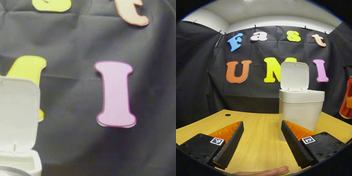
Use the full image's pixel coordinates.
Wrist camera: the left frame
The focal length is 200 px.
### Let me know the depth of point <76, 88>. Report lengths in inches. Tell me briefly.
Point <76, 88> has a depth from the camera of 31.7 in.

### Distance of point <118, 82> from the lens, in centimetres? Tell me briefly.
Point <118, 82> is at a depth of 82.5 cm.

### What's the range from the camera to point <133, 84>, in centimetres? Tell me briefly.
Point <133, 84> lies at roughly 83.6 cm from the camera.

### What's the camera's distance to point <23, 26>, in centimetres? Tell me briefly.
The camera is separated from point <23, 26> by 85.7 cm.

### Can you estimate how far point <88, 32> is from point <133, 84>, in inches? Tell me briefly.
The distance from point <133, 84> to point <88, 32> is 12.7 in.

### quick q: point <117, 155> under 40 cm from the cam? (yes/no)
No.

